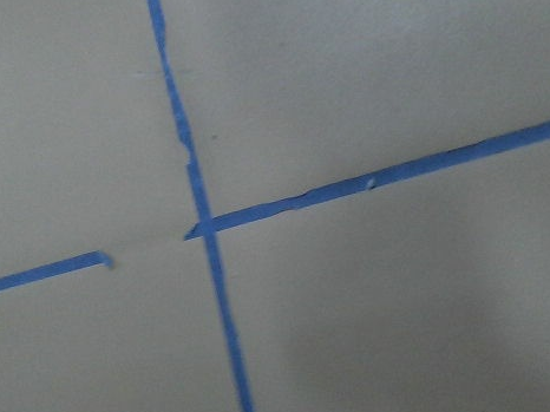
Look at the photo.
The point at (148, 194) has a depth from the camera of 38.7 cm.
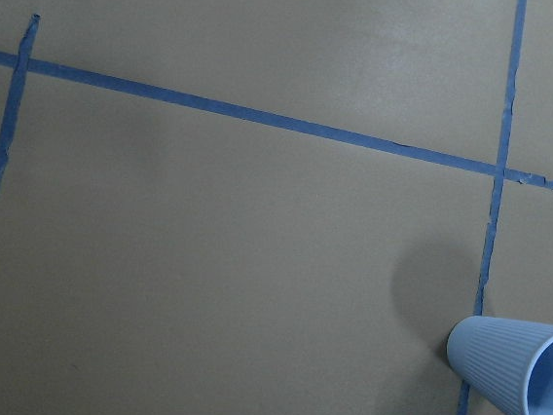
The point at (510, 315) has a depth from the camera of 40.2 cm.
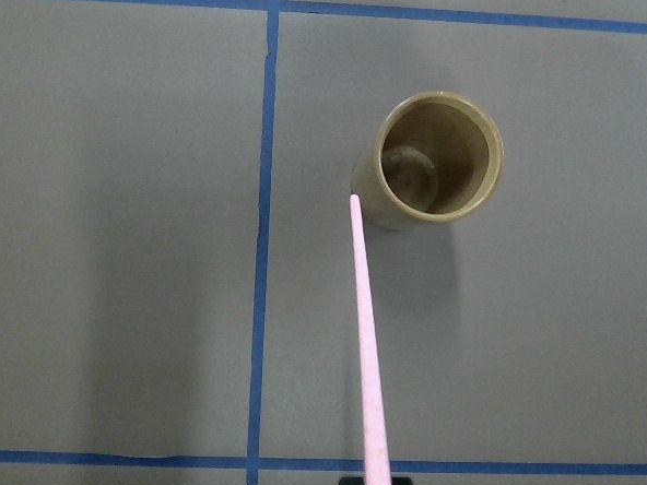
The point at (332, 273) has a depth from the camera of 44.2 cm.
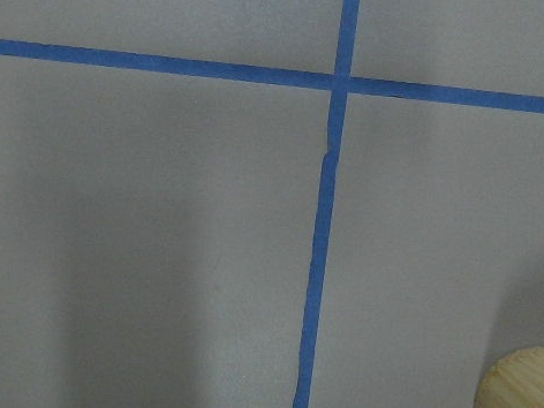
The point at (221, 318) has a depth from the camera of 34.6 cm.
